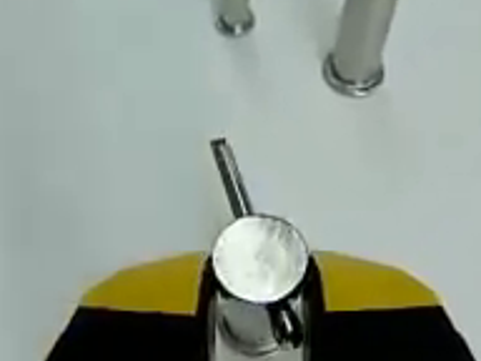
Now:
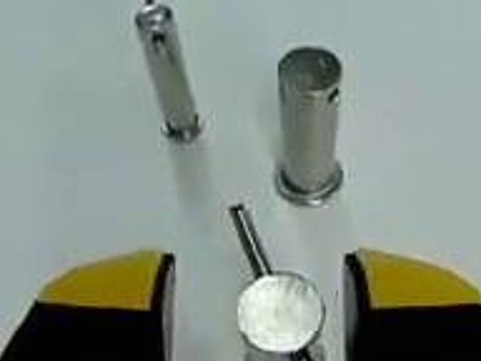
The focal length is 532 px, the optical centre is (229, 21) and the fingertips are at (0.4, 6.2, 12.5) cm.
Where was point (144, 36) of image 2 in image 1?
out of view
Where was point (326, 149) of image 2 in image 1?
[377, 43]
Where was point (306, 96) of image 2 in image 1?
out of view
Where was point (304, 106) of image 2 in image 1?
out of view
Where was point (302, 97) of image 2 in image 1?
out of view
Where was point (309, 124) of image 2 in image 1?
[370, 14]
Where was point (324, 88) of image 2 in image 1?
out of view
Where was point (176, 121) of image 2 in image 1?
[231, 15]
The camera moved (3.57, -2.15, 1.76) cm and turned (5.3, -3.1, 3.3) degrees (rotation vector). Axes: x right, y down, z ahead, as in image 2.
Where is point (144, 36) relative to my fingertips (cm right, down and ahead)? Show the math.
Same point in image 1: out of view, so can't triangulate
Depth: about 18.5 cm
Right of the camera = (x - centre x) * depth / focal length = (144 - 229) * 18.5 / 532 = -3.0 cm
Down from the camera = (y - centre y) * depth / focal length = (36 - 21) * 18.5 / 532 = 0.5 cm
Offset = (right, down, depth) - fingertips = (-3.0, 0.5, 18.5) - (0.4, 6.2, 12.5) = (-3.4, -5.7, 6.0) cm
Between the fingers? no
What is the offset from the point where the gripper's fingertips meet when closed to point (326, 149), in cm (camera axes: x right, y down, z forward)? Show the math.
Same point in image 1: (377, 43)
Lens distortion: small
Without the rotation = (377, 43) rotated by (-5.3, 3.1, -3.3) degrees = (412, 84)
Parallax in x = 412 - 326 = 86 px
Pixels from centre = 412 - 229 = 183 px
Depth = (focal length * move right - pixels from centre * move ahead) / parallax = (532 * 3.57 - 183 * 1.76) / 86 = (1899.24 - 322.08) / 86 = 1577.16 / 86 = 18.3 cm
Right of the camera: about 3.5 cm
Down from the camera: about 4.6 cm
Offset = (right, down, depth) - fingertips = (3.5, 4.6, 18.3) - (0.4, 6.2, 12.5) = (3.1, -1.6, 5.8) cm
Between the fingers? no
